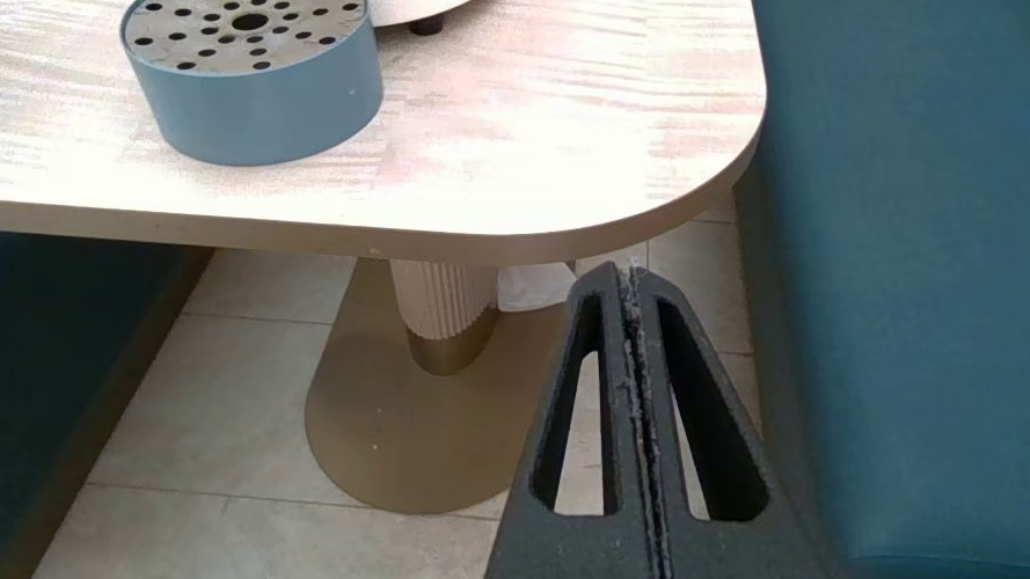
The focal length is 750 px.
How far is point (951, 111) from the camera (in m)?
0.924
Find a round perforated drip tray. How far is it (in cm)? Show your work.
Position in the image: (255, 15)
Opposite edges: (124, 34), (364, 0)
Size in pixels = sqrt((364 - 124)^2 + (34 - 0)^2) = 242 px
Real size ≈ 11.7 cm
Depth = focal length * real size / size in pixels = 750 * 11.7 / 242 = 36.3 cm
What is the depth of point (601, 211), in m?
0.356
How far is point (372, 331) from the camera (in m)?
1.247
